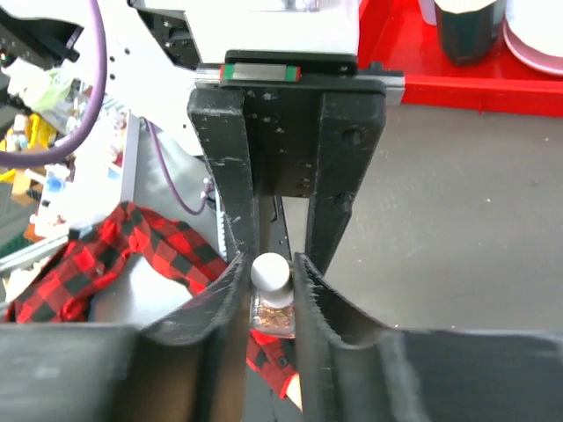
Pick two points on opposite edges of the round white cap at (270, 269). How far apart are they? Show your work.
Real span: about 1.6 cm
Opposite edges: (270, 252), (270, 292)
Span in pixels = 292 - 252 = 40 px
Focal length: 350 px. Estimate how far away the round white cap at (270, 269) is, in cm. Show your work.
Distance = focal length * real span / span in pixels = 350 * 1.6 / 40 = 14.0 cm
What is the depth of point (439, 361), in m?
0.032
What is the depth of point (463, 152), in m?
0.481
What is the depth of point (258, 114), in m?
0.137
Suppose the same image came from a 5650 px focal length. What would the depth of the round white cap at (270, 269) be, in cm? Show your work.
Distance = focal length * real span / span in pixels = 5650 * 1.6 / 40 = 226.0 cm
